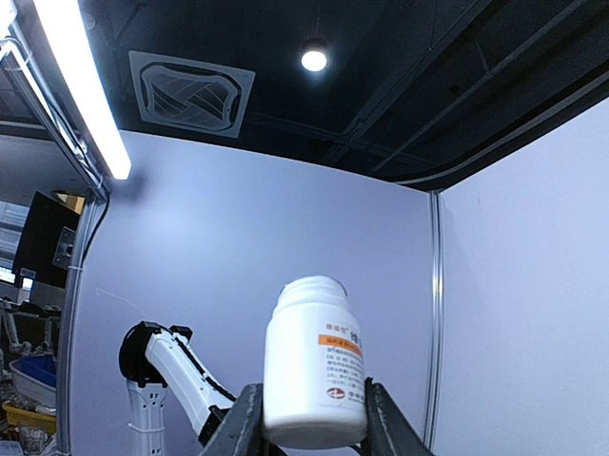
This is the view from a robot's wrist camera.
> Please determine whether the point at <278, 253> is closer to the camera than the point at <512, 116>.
Yes
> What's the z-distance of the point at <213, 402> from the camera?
0.36 m
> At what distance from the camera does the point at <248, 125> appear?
3.28 m
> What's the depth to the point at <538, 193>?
0.66 m
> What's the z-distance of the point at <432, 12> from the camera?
1.85 m
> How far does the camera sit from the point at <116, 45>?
2.03 m
